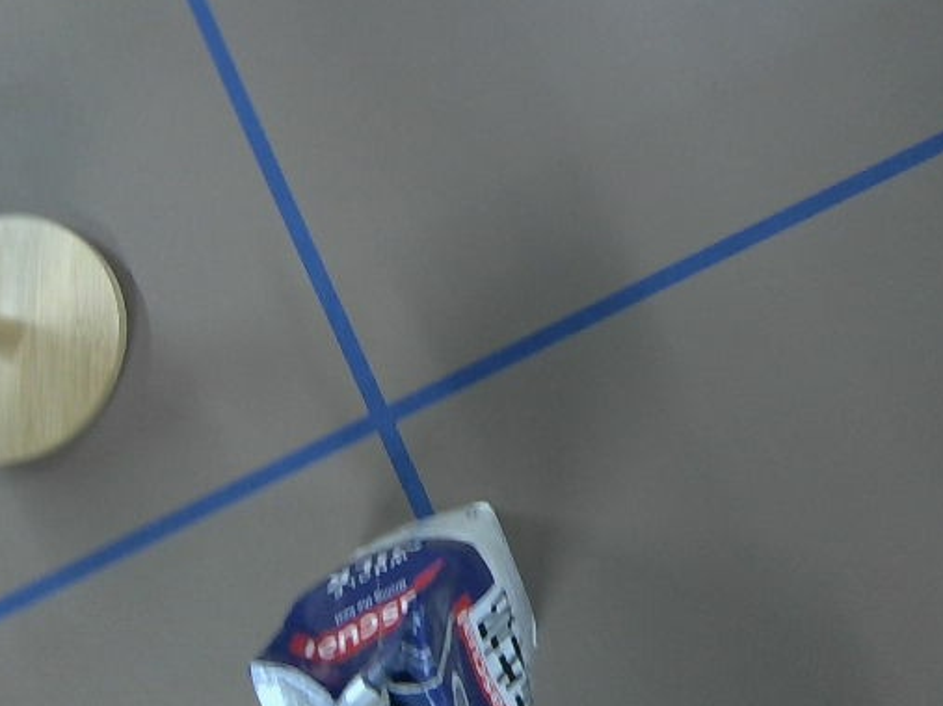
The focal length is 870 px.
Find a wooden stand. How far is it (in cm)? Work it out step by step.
Position in the image: (10, 311)
Edges: (11, 216), (11, 463)
Size in pixels = 463 - 216 = 247 px
Physical size: about 14.6 cm
Distance from the camera = focal length * physical size / size in pixels = 870 * 14.6 / 247 = 51.4 cm
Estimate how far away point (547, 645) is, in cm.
43.3
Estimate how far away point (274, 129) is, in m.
0.533
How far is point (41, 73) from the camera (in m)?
0.563
